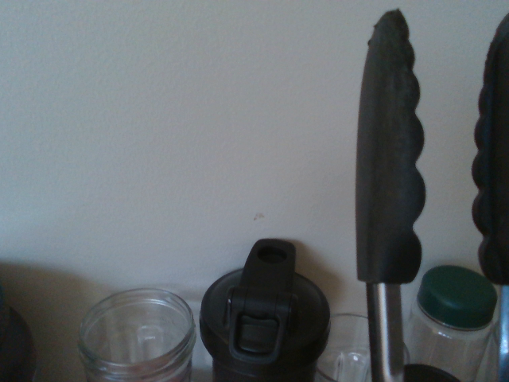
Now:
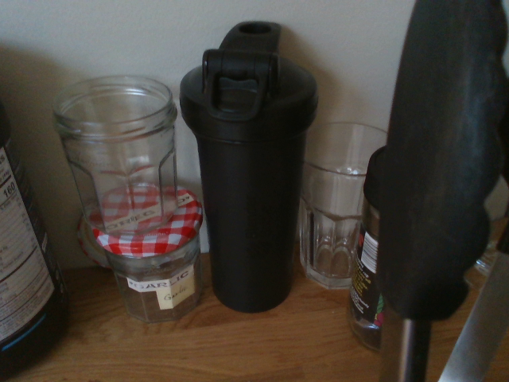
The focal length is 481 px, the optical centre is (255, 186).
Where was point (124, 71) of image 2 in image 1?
[146, 281]
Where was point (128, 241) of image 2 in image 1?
out of view
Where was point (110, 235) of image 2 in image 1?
out of view
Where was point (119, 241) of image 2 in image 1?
out of view
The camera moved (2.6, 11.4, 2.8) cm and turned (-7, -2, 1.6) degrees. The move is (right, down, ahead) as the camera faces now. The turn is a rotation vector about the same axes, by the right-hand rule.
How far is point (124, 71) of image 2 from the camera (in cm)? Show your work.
In image 1: (146, 281)
Lens distortion: small
Corrected for the turn = (146, 281) rotated by (7, 2, -1.6) degrees = (167, 223)
Parallax in y = 223 - 71 = 152 px
Pixels from centre = 223 - 186 = 37 px
Depth = (focal length × move down - pixels from centre × move ahead) / parallax = (481 × 11.4 - 37 × 2.8) / 152 = (5483.4 - 103.6) / 152 = 5379.8 / 152 = 35.4 cm
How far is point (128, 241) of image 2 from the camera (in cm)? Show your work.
In image 1: out of view, so can't triangulate
Depth ≈ 33.7 cm
